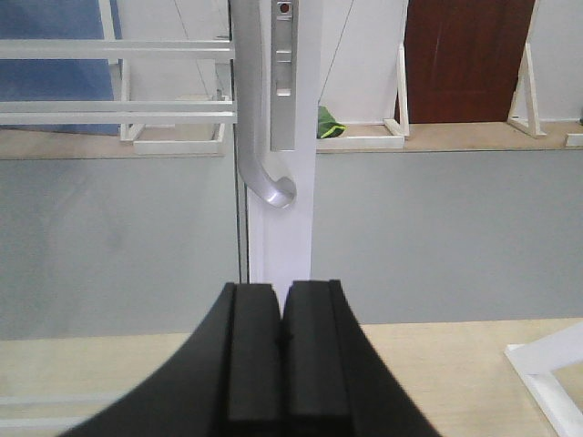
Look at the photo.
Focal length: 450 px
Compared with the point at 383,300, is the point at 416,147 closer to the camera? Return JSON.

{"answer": false}

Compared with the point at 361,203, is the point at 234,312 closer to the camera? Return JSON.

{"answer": true}

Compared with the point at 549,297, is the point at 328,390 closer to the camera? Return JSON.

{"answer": true}

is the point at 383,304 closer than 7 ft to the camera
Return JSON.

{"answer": true}

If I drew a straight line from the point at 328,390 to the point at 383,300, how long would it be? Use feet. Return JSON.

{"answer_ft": 5.0}

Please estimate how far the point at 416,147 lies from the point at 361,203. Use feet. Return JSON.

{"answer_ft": 2.9}

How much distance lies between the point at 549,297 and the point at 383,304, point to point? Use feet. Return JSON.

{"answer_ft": 1.9}

